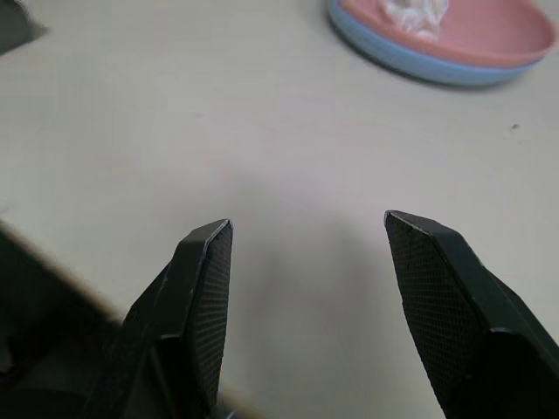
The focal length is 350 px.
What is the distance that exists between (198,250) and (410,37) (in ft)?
0.813

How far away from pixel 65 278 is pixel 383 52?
261 millimetres

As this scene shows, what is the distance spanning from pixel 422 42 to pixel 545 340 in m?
0.244

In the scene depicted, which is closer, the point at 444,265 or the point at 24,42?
the point at 444,265

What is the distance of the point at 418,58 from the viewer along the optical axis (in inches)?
10.06

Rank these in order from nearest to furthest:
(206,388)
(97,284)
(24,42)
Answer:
(206,388)
(97,284)
(24,42)

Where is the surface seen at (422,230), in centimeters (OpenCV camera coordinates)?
(3.3, 0.5, 7.8)

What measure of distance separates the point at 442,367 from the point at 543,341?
1.9 cm

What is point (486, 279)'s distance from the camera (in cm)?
6.3

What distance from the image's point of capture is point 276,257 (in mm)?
151

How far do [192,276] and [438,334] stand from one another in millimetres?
51

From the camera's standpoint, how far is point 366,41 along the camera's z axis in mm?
268

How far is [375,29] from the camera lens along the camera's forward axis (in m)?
0.257

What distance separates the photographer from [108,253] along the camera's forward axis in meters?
0.151

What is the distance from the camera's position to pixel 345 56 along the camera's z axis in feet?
0.945

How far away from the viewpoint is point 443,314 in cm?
6.7

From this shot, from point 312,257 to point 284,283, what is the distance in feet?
0.069

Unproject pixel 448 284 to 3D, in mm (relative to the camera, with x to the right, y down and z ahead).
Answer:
(33, 15, 65)

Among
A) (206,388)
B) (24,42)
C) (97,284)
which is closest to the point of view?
(206,388)

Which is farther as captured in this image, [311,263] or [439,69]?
[439,69]

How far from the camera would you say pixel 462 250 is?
0.070 metres

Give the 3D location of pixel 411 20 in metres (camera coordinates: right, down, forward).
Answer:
(0.111, -0.158, 0.283)

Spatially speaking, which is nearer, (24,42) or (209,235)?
(209,235)
